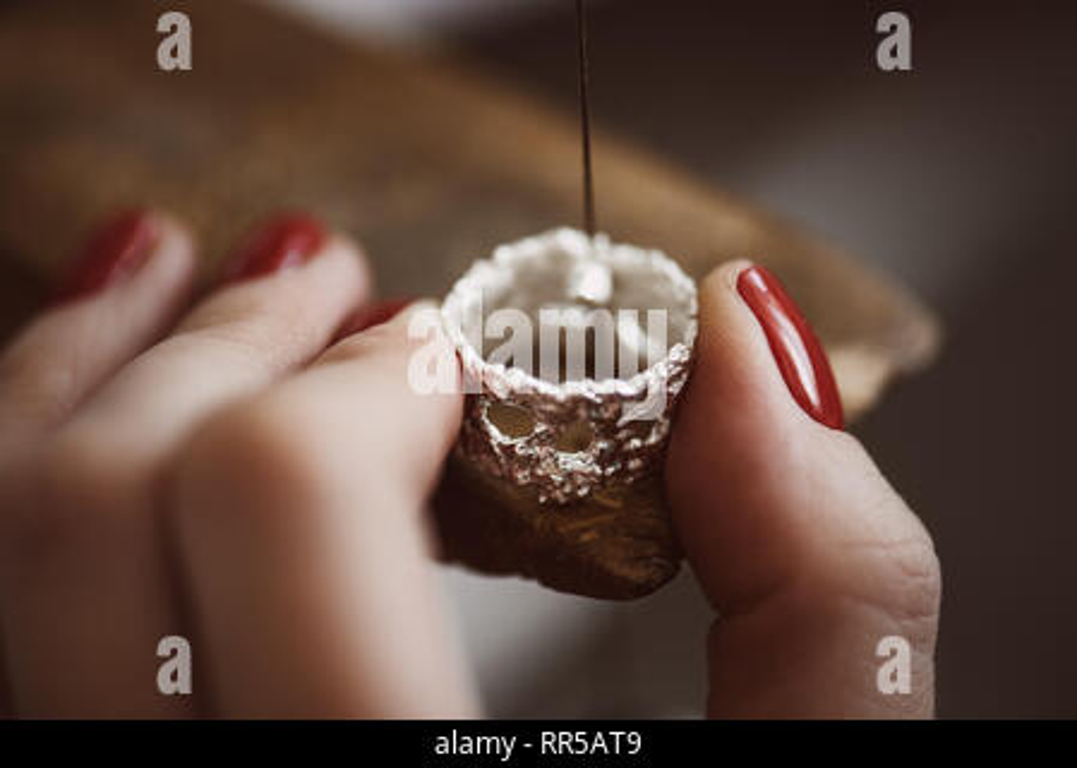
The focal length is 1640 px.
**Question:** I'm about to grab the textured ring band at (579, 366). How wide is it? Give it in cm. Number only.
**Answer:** 2.1

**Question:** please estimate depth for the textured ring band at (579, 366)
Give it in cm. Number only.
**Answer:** 13.4

